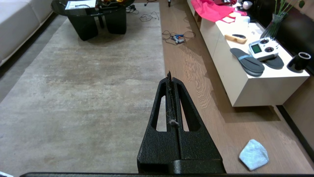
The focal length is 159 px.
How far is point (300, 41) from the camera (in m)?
1.06
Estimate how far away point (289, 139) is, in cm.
109.3
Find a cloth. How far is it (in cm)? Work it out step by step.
Position in the image: (254, 154)
Endpoints: (244, 164), (263, 146)
Size in the image = √((263 − 244)² + (164 − 146)²) = 26 px
Actual size ≈ 16.5 cm
Distance from the camera = focal length × actual size / size in the image = 159 × 16.5 / 26 = 100.9 cm
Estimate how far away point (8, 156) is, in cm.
104.2
